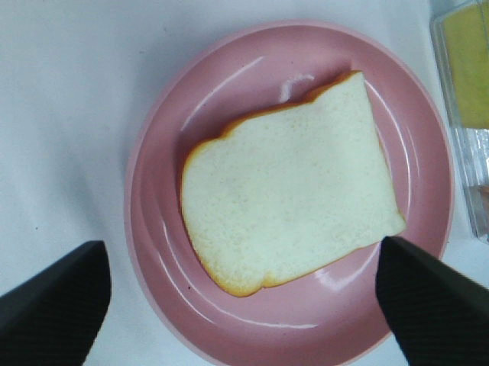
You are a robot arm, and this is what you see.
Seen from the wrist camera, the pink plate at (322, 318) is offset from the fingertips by 5.5 cm to the right.
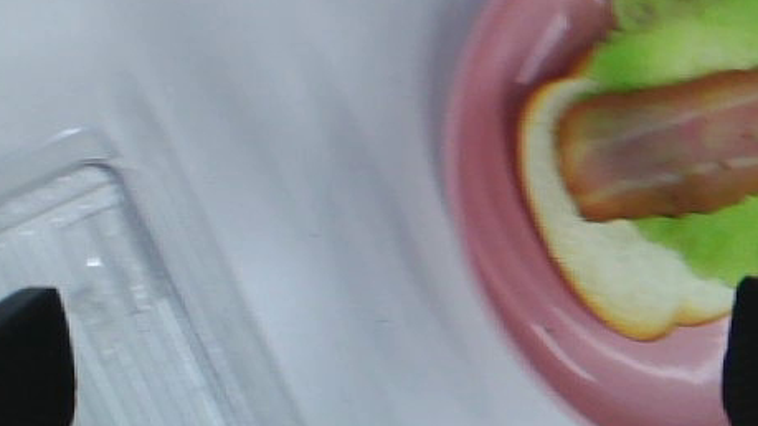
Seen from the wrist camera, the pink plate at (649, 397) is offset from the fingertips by 9.6 cm to the right.
